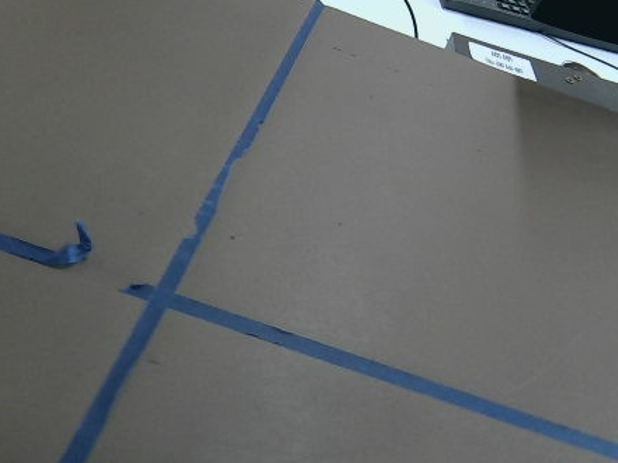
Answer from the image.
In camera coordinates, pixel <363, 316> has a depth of 14.7in.
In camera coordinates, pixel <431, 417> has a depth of 13.3in.
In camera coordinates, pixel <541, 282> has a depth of 17.1in.
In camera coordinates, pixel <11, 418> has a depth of 11.1in.
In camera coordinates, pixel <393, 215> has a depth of 17.4in.
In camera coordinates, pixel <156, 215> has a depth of 15.1in.
